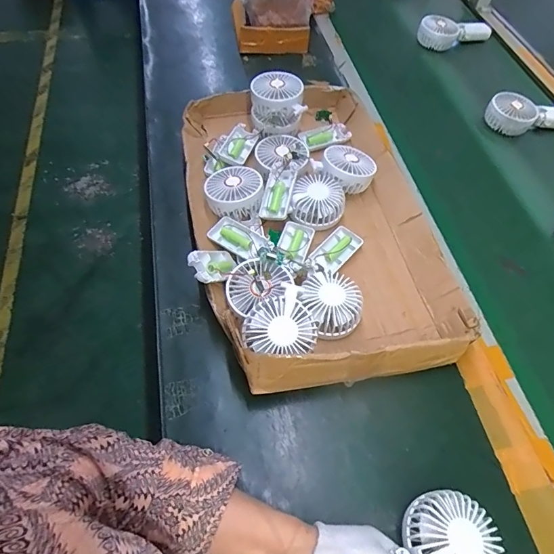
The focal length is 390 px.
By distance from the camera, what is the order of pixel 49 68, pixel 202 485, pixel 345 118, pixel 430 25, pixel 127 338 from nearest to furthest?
1. pixel 202 485
2. pixel 345 118
3. pixel 430 25
4. pixel 127 338
5. pixel 49 68

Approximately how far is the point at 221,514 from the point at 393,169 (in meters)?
0.551

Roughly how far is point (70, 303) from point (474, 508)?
130.7cm

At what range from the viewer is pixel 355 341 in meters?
0.518

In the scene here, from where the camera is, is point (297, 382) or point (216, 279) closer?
point (297, 382)

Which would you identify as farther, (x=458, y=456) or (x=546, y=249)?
(x=546, y=249)

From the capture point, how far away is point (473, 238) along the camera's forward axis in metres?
0.641

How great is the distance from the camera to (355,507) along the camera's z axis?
423 millimetres

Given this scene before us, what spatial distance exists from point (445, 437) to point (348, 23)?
95.2 cm

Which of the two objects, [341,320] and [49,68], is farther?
[49,68]

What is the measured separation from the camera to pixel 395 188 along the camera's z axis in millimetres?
643

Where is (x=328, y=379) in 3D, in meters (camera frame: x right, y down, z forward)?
(0.060, 0.118, 0.454)

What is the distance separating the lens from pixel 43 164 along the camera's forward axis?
143.7cm

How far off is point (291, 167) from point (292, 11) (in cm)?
44.3

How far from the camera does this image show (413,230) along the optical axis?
1.954 ft

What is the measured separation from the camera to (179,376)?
1.591 feet

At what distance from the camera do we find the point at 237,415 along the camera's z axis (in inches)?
18.35

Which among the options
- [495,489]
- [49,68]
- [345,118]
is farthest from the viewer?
[49,68]

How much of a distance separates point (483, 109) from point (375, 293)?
53.5cm

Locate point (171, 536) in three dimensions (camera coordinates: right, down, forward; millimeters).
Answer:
(-96, 236, 359)

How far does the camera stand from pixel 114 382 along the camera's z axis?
1173mm

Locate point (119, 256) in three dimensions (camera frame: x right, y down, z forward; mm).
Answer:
(-550, -72, 1380)

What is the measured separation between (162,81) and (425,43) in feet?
1.993
